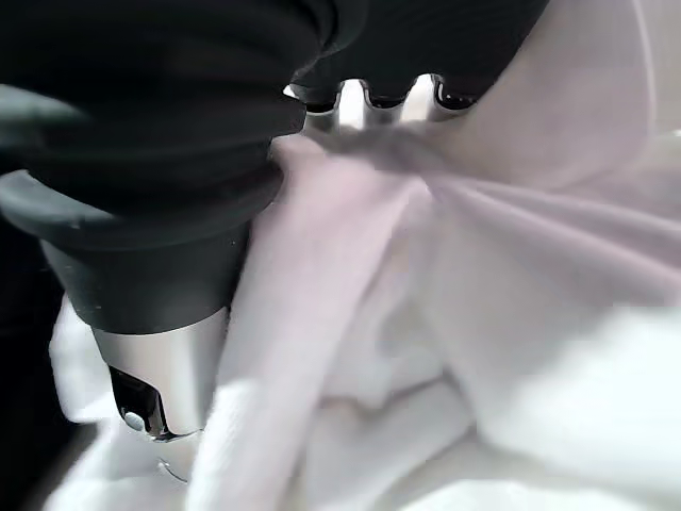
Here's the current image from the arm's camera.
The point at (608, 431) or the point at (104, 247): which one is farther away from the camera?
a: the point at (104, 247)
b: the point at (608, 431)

b

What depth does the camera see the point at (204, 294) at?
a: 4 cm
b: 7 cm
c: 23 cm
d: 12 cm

b

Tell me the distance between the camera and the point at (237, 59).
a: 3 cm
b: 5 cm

b

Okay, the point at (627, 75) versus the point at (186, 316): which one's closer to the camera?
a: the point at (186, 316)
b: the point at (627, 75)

a

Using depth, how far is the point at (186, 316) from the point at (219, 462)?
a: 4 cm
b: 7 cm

a

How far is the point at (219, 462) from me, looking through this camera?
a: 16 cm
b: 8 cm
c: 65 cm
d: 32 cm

b

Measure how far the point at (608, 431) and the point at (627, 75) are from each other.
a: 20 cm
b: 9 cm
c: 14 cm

b

